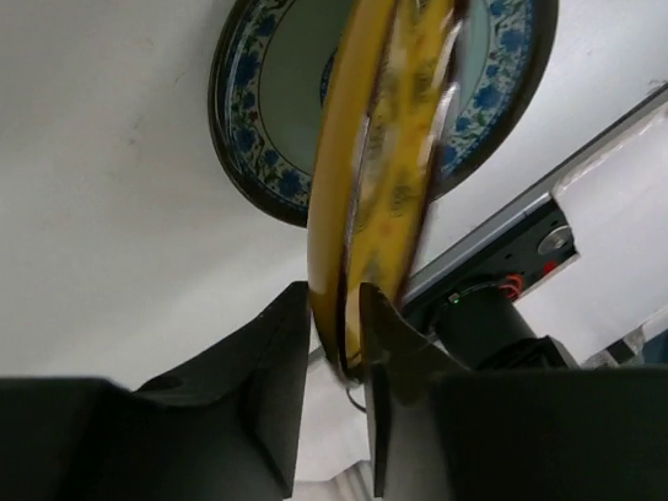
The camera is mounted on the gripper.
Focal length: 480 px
Given 7.6 centimeters, is pixel column 210, row 80 nearer the camera than that? True or false?
Answer: false
Please estimate how far pixel column 210, row 80 lies from pixel column 435, row 267. In cm, please. Use a full sentence.
Answer: The segment joining pixel column 210, row 80 and pixel column 435, row 267 has a length of 22.3 centimeters.
Tell me the distance from the camera to pixel column 285, row 118. In cm, please. Use a full sentence.
Answer: The depth of pixel column 285, row 118 is 19.8 centimeters.
How far does the camera sit from pixel column 435, row 267? In cm, please. Use a full sentence.
Answer: The z-distance from the camera to pixel column 435, row 267 is 34.4 centimeters.
